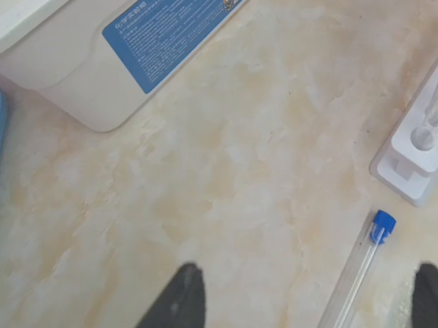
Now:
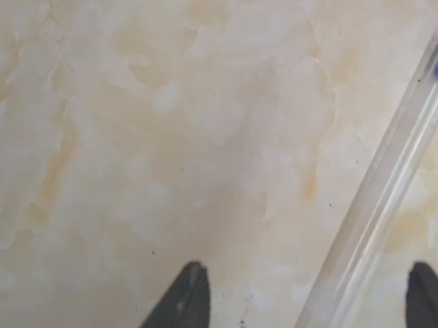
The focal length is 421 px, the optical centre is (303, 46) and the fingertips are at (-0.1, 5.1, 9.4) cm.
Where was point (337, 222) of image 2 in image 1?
out of view
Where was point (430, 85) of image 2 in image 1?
[367, 247]
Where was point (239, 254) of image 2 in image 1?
out of view
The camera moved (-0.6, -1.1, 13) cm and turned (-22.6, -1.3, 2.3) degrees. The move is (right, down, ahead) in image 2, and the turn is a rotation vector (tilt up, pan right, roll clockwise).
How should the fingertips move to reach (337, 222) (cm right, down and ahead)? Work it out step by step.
In image 1: out of view, so can't triangulate
Estimated depth ≈ 20.6 cm
Right of the camera ≈ 1.7 cm
Down from the camera ≈ 8.1 cm
Offset = (right, down, depth) − fingertips = (1.7, 8.1, 20.6) − (-0.1, 5.1, 9.4) = (1.8, 3.0, 11.2) cm
Between the fingers? no
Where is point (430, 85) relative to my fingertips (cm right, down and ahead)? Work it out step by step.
In image 1: (367, 247)
Lens distortion: small
Without the rotation = (367, 247) rotated by (22.6, 1.3, -2.3) degrees = (374, 65)
Parallax in x = 374 − 430 = -56 px
Pixels from centre = 374 − 303 = 71 px
Depth = (focal length × move right − pixels from centre × move ahead) / parallax = (421 × (-0.6) − 71 × 13) / (-56) = (-252.6 − 923) / (-56) = -1175.6 / (-56) = 21.0 cm
Right of the camera ≈ 6.4 cm
Down from the camera ≈ 1.8 cm
Offset = (right, down, depth) − fingertips = (6.4, 1.8, 21.0) − (-0.1, 5.1, 9.4) = (6.5, -3.3, 11.6) cm
Between the fingers? no
